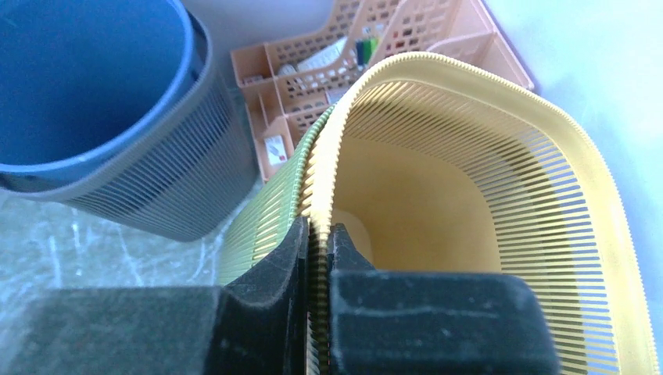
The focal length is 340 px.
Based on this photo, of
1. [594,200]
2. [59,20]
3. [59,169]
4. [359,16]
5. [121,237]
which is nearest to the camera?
[594,200]

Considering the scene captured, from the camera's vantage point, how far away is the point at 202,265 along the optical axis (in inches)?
21.90

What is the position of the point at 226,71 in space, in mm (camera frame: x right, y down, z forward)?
(-215, -221, 653)

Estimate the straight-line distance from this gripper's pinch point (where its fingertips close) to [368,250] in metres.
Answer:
0.155

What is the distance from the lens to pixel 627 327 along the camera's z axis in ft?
0.649

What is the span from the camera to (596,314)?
209 millimetres

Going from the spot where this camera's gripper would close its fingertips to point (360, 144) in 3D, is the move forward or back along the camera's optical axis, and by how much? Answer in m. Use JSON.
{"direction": "forward", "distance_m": 0.082}

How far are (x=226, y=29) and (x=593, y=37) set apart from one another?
1.704ft

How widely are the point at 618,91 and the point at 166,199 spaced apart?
464 mm

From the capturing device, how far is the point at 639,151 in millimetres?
272

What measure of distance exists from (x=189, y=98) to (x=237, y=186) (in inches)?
9.40

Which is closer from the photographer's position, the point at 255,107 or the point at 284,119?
the point at 284,119

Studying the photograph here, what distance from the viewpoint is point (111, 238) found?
573 mm

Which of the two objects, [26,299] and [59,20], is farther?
[26,299]

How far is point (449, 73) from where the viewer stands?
0.189 m

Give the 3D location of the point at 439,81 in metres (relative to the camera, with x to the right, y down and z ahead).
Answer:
(0.058, -0.060, 0.194)

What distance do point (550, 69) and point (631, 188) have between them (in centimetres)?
13.4

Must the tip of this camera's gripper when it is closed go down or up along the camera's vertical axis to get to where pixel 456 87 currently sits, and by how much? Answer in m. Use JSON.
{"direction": "up", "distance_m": 0.076}

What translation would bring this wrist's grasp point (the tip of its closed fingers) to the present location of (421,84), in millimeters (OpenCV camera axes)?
(53, -76, 44)

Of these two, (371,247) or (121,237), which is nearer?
(371,247)

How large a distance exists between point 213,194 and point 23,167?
0.226 m

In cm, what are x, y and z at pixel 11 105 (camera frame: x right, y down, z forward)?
(-36.1, -8.8, 37.1)

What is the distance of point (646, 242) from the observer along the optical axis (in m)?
0.288

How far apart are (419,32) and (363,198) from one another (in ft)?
0.999

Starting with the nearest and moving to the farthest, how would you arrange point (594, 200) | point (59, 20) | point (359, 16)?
point (594, 200) → point (59, 20) → point (359, 16)

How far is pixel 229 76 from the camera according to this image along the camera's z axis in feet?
2.182

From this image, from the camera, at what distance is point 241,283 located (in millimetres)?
77
